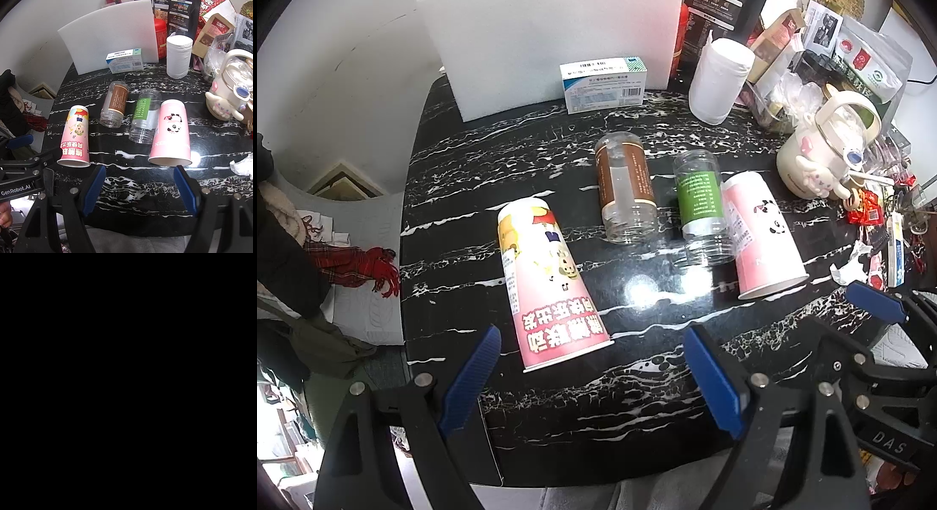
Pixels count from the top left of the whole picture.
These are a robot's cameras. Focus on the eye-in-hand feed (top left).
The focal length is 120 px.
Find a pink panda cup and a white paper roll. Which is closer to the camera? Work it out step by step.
Pink panda cup: pixel (172, 132), depth ≈ 21.4 cm
White paper roll: pixel (178, 56), depth ≈ 26.1 cm
Depths: 21.4 < 26.1
Closer to the camera: pink panda cup
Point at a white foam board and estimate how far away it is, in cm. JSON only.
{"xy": [109, 39], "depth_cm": 29.9}
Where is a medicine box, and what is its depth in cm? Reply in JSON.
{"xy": [124, 62], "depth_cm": 34.8}
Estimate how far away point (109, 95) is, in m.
0.29
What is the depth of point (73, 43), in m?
0.30
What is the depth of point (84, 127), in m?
0.29
